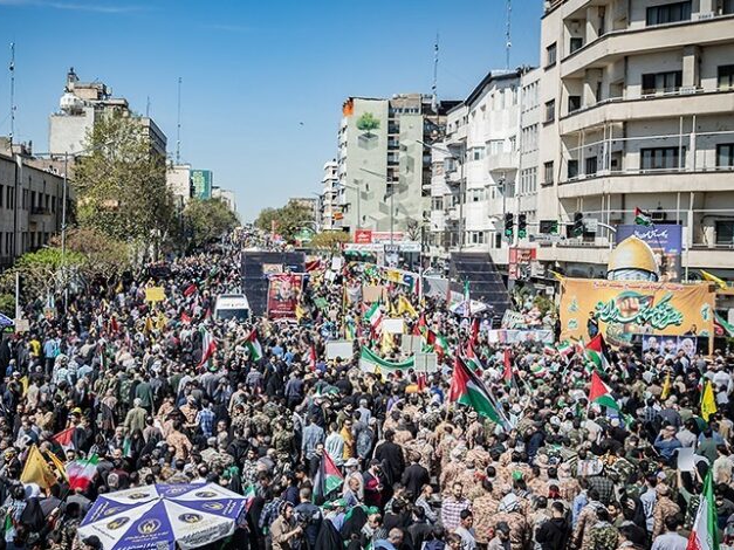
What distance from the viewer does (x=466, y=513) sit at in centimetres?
1060

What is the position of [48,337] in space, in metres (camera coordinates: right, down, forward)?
(-8.78, 1.73, 25.94)

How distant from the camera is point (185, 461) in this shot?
1375 cm

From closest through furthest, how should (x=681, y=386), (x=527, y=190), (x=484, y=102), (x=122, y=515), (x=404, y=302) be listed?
(x=122, y=515), (x=681, y=386), (x=404, y=302), (x=527, y=190), (x=484, y=102)

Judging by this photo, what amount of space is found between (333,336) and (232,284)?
883 inches

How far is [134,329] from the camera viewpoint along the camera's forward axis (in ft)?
104

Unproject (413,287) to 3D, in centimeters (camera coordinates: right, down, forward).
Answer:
(208, 55, 4248)

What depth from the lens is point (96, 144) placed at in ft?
204

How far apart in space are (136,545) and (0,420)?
722 cm

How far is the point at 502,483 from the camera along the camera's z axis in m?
12.6

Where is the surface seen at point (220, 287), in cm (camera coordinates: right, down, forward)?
(-766, 64, 4959)

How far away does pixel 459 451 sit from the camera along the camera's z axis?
13.8 meters

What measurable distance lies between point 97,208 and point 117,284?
12376 mm

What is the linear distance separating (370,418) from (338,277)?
120 ft

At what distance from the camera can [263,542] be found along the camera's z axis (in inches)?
453

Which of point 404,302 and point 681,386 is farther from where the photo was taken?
point 404,302

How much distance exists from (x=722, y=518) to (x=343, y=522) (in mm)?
4711

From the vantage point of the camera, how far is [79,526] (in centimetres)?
1031

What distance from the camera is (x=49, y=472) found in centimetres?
1309

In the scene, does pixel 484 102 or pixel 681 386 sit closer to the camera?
pixel 681 386

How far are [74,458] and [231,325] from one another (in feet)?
62.6

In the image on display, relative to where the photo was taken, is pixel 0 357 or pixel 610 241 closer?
pixel 0 357

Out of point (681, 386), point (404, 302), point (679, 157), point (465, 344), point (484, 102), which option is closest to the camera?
point (681, 386)
